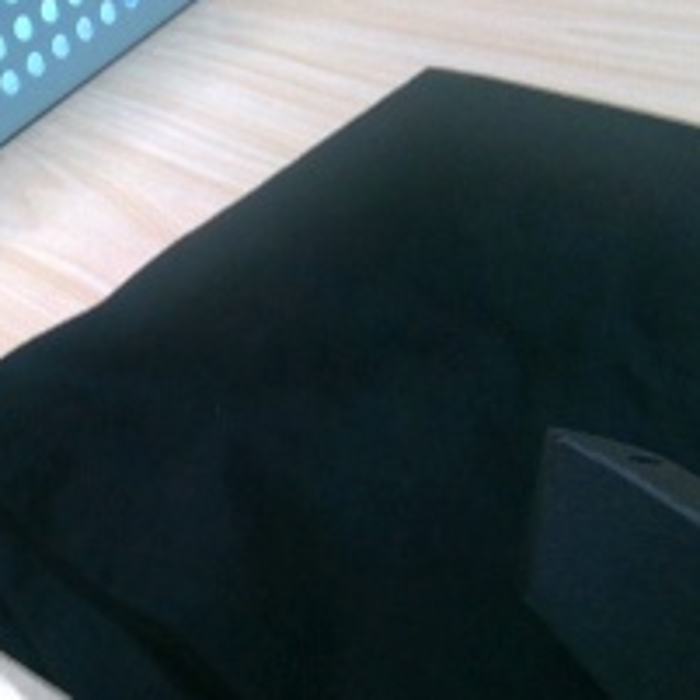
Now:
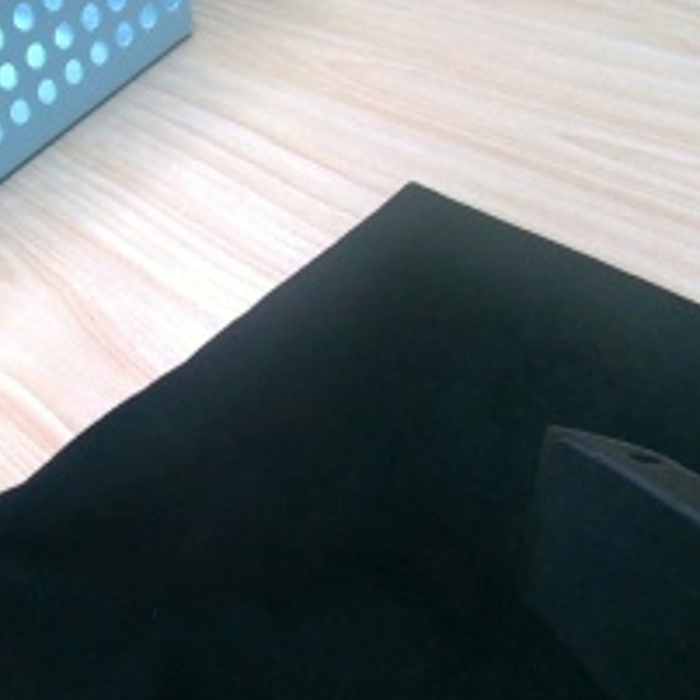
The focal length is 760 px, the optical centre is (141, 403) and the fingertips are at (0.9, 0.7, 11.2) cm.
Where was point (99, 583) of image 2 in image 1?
[162, 379]
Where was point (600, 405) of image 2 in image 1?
[620, 210]
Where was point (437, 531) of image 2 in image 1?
[476, 314]
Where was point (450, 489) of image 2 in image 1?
[485, 281]
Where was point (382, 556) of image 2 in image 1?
[427, 339]
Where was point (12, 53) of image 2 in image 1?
[27, 6]
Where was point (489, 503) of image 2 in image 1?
[522, 290]
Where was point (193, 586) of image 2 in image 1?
[252, 378]
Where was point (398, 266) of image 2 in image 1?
[410, 132]
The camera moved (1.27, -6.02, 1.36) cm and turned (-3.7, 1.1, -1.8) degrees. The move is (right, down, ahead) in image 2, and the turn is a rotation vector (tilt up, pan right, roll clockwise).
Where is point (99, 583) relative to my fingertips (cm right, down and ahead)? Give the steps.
In image 1: (162, 379)
Lens distortion: small
Without the rotation = (162, 379) rotated by (3.7, -1.1, 1.8) degrees = (149, 330)
Parallax in y = 330 - 583 = -253 px
Pixels from centre = 330 - 403 = -73 px
Depth = (focal length * move down - pixels from centre * move ahead) / parallax = (760 * (-6.02) - (-73) * 1.36) / (-253) = (-4575.2 - (-99.28)) / (-253) = -4475.92 / (-253) = 17.7 cm
Right of the camera = (x - centre x) * depth / focal length = (99 - 141) * 17.7 / 760 = -1.0 cm
Down from the camera = (y - centre y) * depth / focal length = (583 - 403) * 17.7 / 760 = 4.2 cm
From the fingertips = (right, down, depth) - fingertips = (-1.0, 4.2, 17.7) - (0.9, 0.7, 11.2) = (-1.9, 3.5, 6.5) cm
Between the fingers? no
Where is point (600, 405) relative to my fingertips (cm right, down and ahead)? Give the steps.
In image 1: (620, 210)
Lens distortion: small
Without the rotation = (620, 210) rotated by (3.7, -1.1, 1.8) degrees = (615, 175)
Parallax in y = 175 - 405 = -230 px
Pixels from centre = 175 - 403 = -228 px
Depth = (focal length * move down - pixels from centre * move ahead) / parallax = (760 * (-6.02) - (-228) * 1.36) / (-230) = (-4575.2 - (-310.08)) / (-230) = -4265.12 / (-230) = 18.5 cm
Right of the camera = (x - centre x) * depth / focal length = (600 - 141) * 18.5 / 760 = 11.2 cm
Down from the camera = (y - centre y) * depth / focal length = (405 - 403) * 18.5 / 760 = 0.0 cm
From the fingertips = (right, down, depth) - fingertips = (11.2, 0.0, 18.5) - (0.9, 0.7, 11.2) = (10.3, -0.7, 7.3) cm
Between the fingers? no
